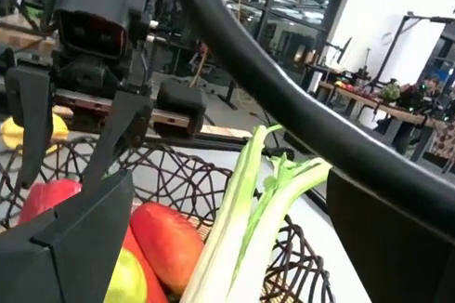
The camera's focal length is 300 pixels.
Is the fingertip distance to the yellow-green fruit shorter than 20 centimeters? Answer yes or no.
yes
